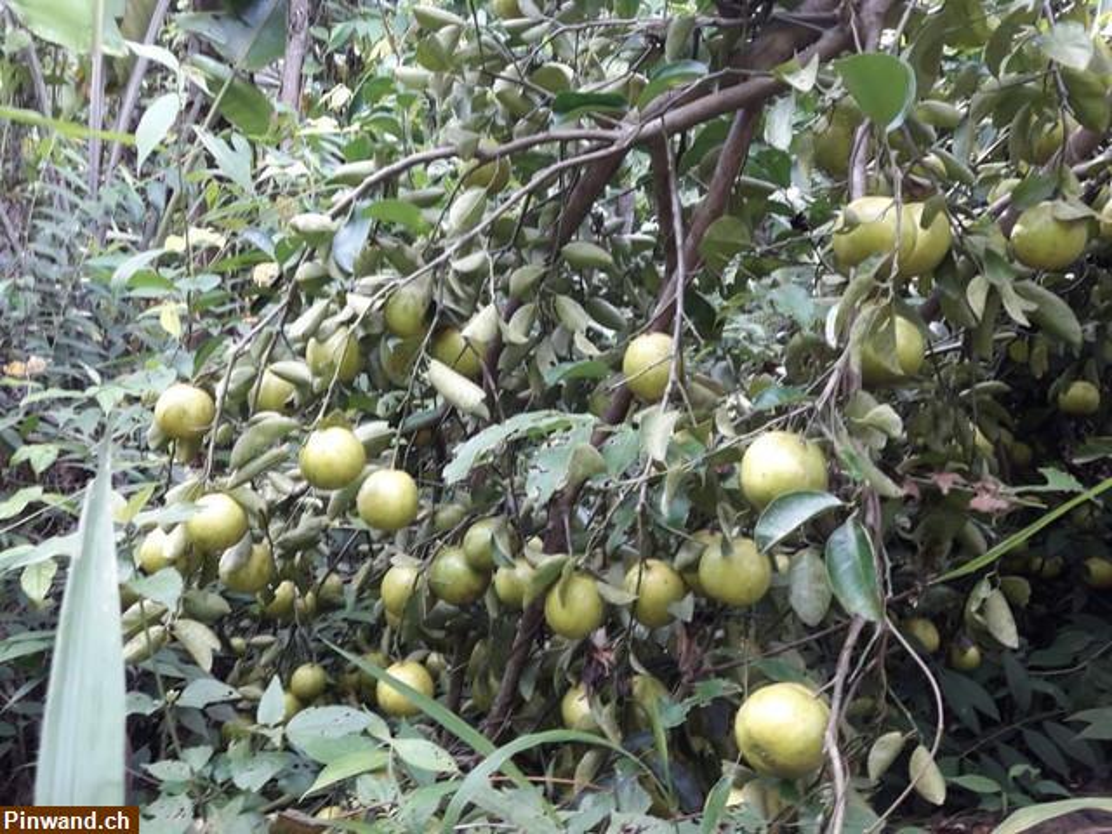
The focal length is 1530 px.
**ok so the yellow-green orange at [782, 730] and the green leaf at [87, 671], which one is further away from the camera in this shot**
yellow-green orange

**ok so the unripe green orange at [332, 457] and the point at [862, 582], which one is further away from the camera in this shot**
unripe green orange at [332, 457]

**From the unripe green orange at [332, 457], how far is the yellow-green orange at [782, 730] in m? Number only.**
0.50

**What depth would a depth sensor at the camera report for the point at [145, 633] in m? Number only.**
1.49

**Find the depth of the point at [820, 141]. Use m. Number only.**
1.64

